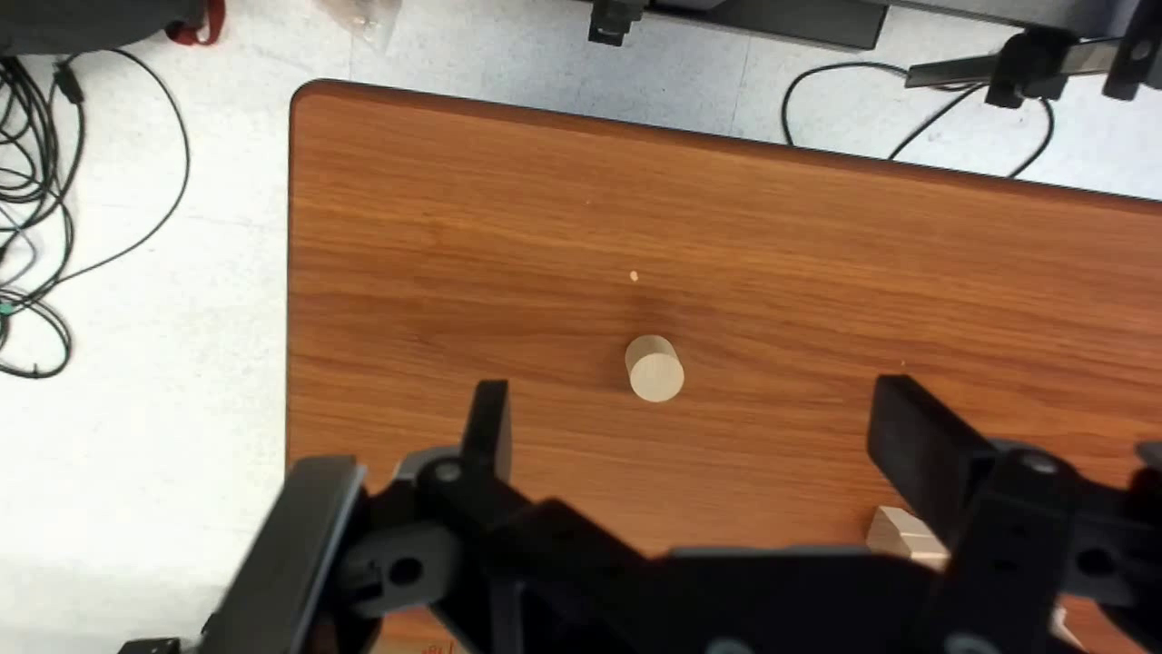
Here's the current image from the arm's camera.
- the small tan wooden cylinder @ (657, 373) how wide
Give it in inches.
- 1 inch.
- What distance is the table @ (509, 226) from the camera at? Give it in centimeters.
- 37 centimeters.
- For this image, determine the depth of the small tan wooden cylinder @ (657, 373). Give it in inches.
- 14 inches.
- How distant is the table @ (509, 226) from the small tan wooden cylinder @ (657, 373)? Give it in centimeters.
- 12 centimeters.
